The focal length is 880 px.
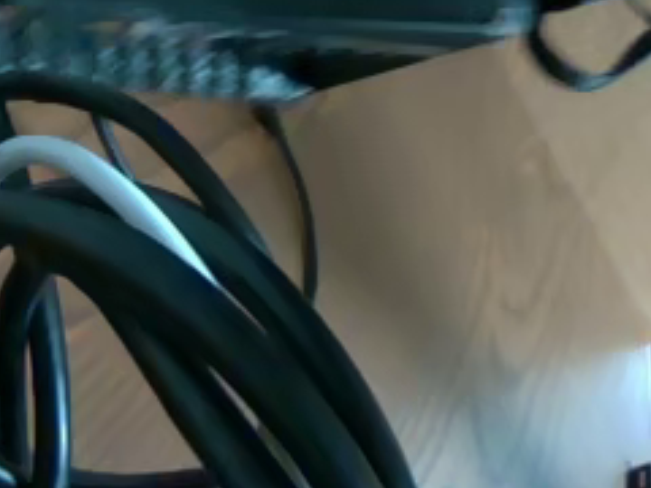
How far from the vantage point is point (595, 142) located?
969 millimetres

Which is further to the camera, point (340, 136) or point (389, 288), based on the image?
point (340, 136)

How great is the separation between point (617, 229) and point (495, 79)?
9.83 inches

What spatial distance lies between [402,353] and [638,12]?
59.4cm

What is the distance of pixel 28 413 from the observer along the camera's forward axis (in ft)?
0.45

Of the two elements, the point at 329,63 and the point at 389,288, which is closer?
the point at 329,63

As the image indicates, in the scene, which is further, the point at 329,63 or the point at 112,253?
the point at 329,63

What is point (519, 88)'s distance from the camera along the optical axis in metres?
0.97

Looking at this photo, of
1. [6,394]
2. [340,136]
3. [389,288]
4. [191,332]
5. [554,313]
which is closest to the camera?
[191,332]

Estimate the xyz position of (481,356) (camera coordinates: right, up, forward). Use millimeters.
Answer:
(99, -71, 548)

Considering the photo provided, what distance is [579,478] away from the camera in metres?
0.60

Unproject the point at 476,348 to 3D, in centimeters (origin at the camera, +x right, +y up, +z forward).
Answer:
(9.5, -6.6, 54.4)

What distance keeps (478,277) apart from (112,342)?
1.173ft

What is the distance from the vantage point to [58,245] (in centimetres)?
8.4

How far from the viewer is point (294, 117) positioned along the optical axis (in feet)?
1.56

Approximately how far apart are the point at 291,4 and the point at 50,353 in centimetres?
6.3

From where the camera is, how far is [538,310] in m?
0.69

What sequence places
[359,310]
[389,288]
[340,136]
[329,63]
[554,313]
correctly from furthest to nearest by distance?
[554,313], [340,136], [389,288], [359,310], [329,63]

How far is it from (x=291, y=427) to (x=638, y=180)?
0.97 meters

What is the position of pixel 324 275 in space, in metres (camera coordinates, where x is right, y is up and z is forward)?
(0.001, -0.015, 0.428)

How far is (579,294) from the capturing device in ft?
2.66

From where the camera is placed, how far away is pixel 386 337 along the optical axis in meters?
0.46

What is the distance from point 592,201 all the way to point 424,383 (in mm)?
605
